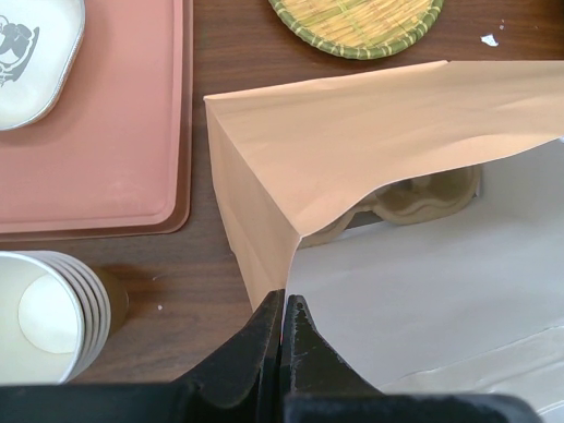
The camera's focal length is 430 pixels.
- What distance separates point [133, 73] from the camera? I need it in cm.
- Point [133, 73] sits about 38.1 cm away.
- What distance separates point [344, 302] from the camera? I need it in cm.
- Point [344, 302] sits about 35.0 cm away.
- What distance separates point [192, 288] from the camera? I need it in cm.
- Point [192, 288] sits about 38.1 cm away.
